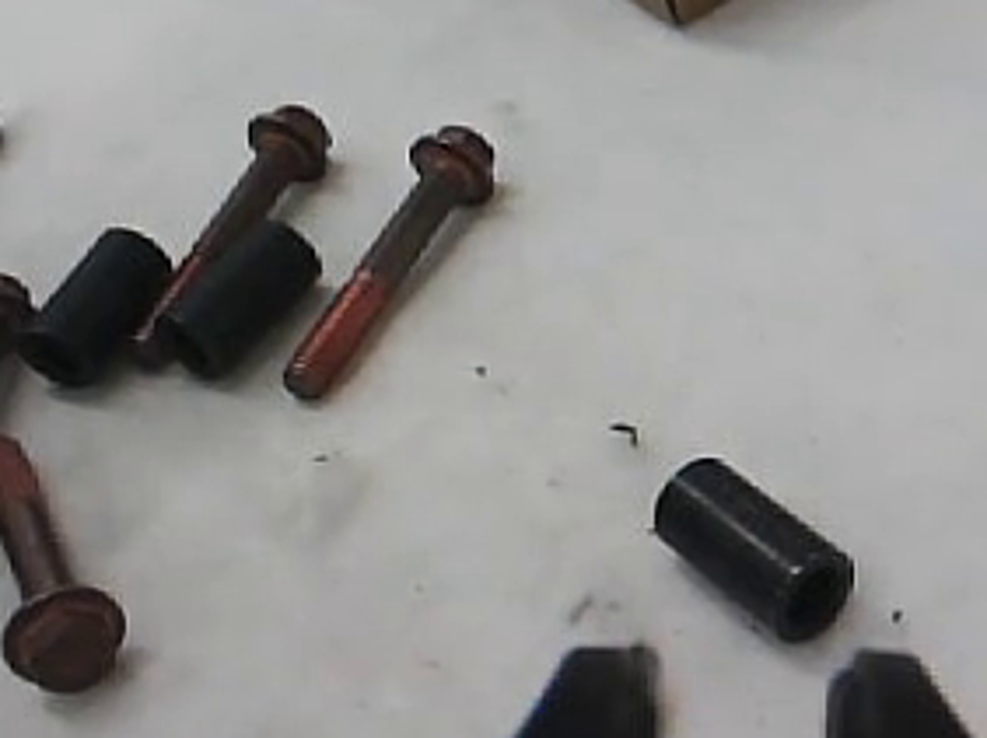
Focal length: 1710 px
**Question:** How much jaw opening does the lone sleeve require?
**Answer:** 1.8 centimeters

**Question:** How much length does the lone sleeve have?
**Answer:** 3.8 centimeters

